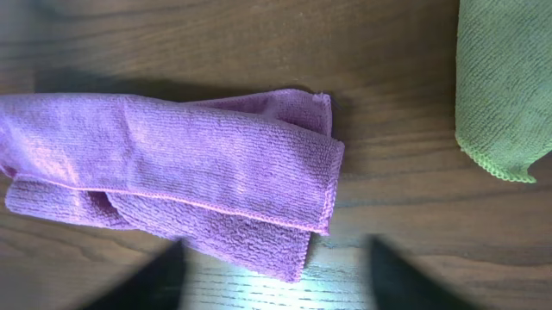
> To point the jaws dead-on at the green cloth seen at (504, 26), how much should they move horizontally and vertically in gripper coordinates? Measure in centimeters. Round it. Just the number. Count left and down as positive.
[-11, -7]
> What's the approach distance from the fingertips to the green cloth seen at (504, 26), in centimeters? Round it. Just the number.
8
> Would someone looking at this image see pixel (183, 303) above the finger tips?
no
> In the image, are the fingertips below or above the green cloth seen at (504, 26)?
below
